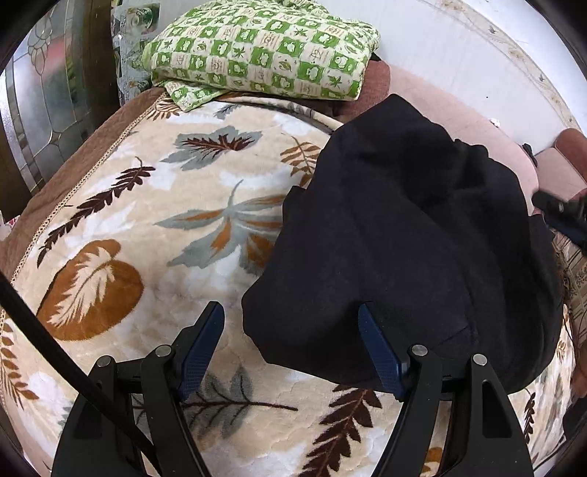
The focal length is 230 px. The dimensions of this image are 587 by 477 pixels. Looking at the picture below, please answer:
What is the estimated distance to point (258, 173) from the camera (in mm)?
300

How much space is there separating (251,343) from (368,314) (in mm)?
108

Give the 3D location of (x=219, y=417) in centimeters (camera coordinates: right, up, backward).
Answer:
(-5.3, -12.7, -12.4)

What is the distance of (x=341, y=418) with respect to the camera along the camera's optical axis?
141 millimetres

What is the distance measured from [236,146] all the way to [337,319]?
31.8 centimetres

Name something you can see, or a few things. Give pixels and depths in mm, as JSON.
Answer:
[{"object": "black coat", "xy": [404, 250], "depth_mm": 128}, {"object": "leaf-patterned blanket", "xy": [146, 220], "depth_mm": 217}, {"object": "green checked quilt", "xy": [263, 51], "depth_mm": 292}]

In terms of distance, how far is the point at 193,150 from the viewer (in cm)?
31.1

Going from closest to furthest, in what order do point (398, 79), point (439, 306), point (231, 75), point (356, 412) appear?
1. point (439, 306)
2. point (356, 412)
3. point (231, 75)
4. point (398, 79)

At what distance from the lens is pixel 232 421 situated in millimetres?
124

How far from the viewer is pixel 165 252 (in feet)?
0.648

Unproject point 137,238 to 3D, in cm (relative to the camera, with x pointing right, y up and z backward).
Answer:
(-16.4, 0.7, -19.8)

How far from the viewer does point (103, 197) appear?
0.226m

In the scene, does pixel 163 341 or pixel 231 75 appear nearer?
pixel 163 341

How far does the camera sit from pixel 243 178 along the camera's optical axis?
11.37 inches

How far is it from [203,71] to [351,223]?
0.451 m

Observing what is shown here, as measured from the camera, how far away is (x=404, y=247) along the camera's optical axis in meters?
0.129

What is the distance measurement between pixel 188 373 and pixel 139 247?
0.176 m

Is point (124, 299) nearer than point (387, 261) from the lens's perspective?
No
